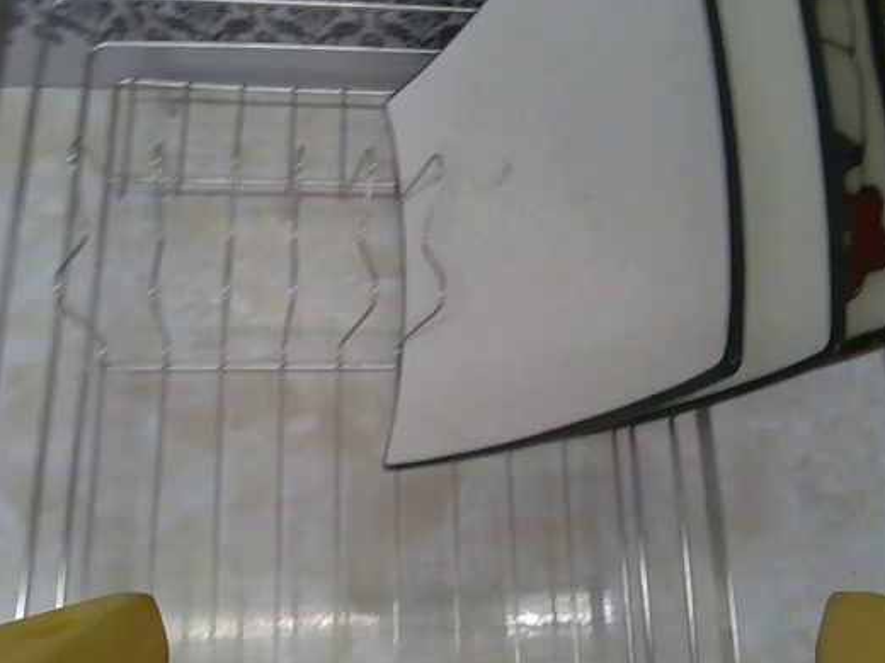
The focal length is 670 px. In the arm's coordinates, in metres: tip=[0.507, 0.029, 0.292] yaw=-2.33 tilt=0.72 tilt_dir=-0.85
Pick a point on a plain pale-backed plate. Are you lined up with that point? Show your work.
Plain pale-backed plate: pixel (574, 116)
Going straight down, the gripper lands at: (445, 576)
Error right in the picture ~ 0.042 m
Error up in the picture ~ 0.168 m
Picture right, in the arm's axes = (cos(yaw), sin(yaw)) = (cos(-2.33), sin(-2.33)) = (-0.688, -0.725)
Picture up, in the arm's axes = (-sin(yaw), cos(yaw)) = (0.725, -0.688)
Move = error right * picture right + error up * picture up = 0.042 * (-0.688, -0.725) + 0.168 * (0.725, -0.688) = (0.093, -0.146) m
Goal = tip + move = (0.507, 0.029) + (0.093, -0.146) = (0.600, -0.117) m
Length of the move = sqrt(0.093**2 + (-0.146)**2) = 0.173 m
Lined up (within 0.02 m)? 0.173 >= 0.02, so no
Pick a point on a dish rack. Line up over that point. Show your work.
Dish rack: pixel (172, 391)
Going straight down, the gripper lands at: (445, 576)
Error right in the picture ~ -0.152 m
Error up in the picture ~ 0.099 m
Picture right, in the arm's axes = (cos(yaw), sin(yaw)) = (cos(-2.33), sin(-2.33)) = (-0.688, -0.725)
Picture up, in the arm's axes = (-sin(yaw), cos(yaw)) = (0.725, -0.688)
Move = error right * picture right + error up * picture up = -0.152 * (-0.688, -0.725) + 0.099 * (0.725, -0.688) = (0.176, 0.042) m
Goal = tip + move = (0.507, 0.029) + (0.176, 0.042) = (0.683, 0.071) m
Length of the move = sqrt(0.176**2 + 0.042**2) = 0.181 m
Lined up before moving (within 0.02 m)? 0.181 >= 0.02, so no
